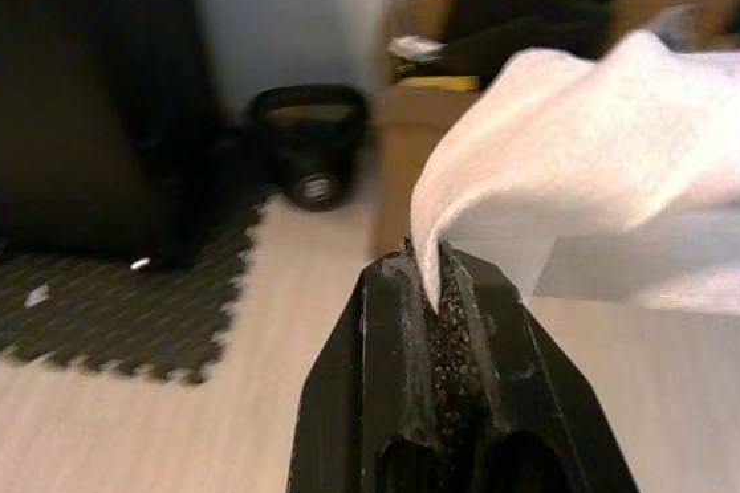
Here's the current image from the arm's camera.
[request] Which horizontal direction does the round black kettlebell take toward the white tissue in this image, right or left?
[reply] Right
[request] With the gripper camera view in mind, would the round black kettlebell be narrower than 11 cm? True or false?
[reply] False
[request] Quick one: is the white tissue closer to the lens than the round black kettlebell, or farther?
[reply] Closer
